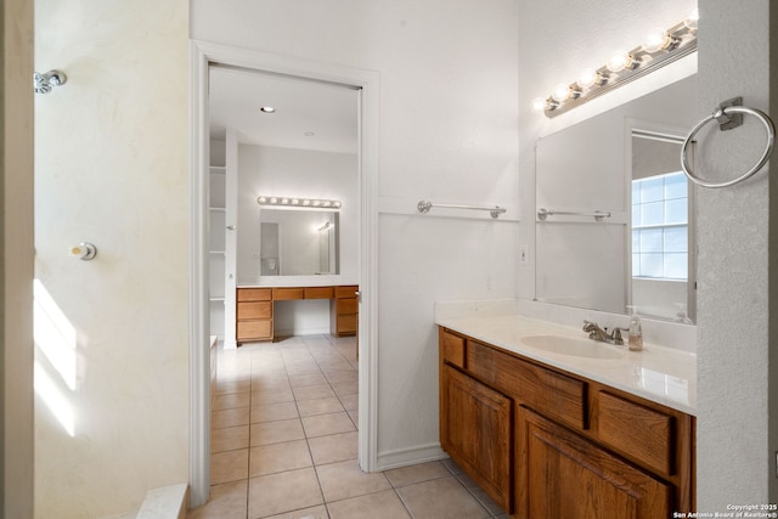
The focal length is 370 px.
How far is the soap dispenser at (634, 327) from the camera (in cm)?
150.0
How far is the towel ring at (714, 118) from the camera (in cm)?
63.8
